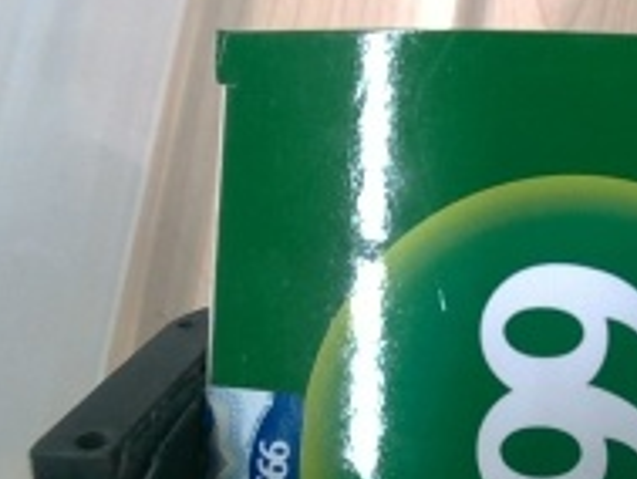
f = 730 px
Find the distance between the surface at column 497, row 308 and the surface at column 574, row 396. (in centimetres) approx 1.2 cm
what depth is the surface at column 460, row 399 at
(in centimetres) It's about 7.2 cm away.
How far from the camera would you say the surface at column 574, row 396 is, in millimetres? 69 mm, roughly.
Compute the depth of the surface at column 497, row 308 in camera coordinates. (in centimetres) About 7.2 cm.
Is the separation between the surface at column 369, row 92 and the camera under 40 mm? No
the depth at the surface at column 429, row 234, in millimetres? Somewhere near 75 mm.
